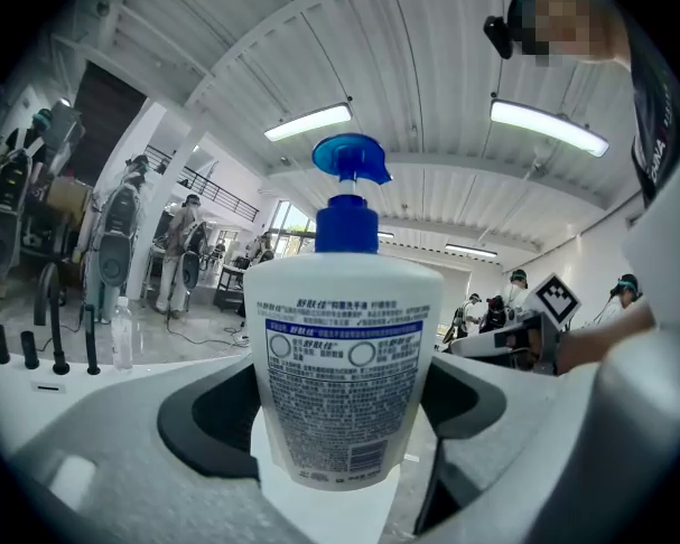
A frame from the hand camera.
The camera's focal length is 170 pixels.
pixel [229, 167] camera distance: 656cm
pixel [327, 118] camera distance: 137cm
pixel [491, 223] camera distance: 252cm
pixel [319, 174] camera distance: 290cm
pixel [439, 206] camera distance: 274cm
